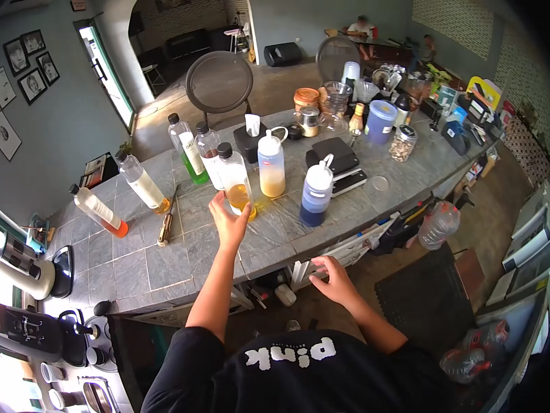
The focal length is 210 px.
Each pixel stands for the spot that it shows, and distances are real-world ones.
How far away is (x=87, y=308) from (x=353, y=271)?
1.607m

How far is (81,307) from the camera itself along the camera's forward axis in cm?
44.4

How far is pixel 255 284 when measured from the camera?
124.8 centimetres

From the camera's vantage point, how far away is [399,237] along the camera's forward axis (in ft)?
3.560

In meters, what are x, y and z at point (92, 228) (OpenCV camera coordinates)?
(-0.742, 0.092, 0.621)

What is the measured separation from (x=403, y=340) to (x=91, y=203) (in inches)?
34.76

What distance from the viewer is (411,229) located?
112.3 centimetres

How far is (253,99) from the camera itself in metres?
2.466

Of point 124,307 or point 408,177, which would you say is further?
point 408,177

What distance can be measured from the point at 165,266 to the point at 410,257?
1.719 m

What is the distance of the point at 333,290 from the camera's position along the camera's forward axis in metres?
0.413

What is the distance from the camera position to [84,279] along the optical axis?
508 millimetres

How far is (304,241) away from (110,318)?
672mm

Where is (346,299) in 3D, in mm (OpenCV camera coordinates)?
(155, 193, 395)

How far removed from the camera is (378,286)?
1366 mm

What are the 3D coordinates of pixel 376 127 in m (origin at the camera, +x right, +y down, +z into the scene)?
(0.422, -0.318, 0.748)

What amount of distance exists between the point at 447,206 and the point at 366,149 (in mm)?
1009

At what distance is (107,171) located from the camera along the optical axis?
3.781ft

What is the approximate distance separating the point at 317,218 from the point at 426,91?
1183 mm
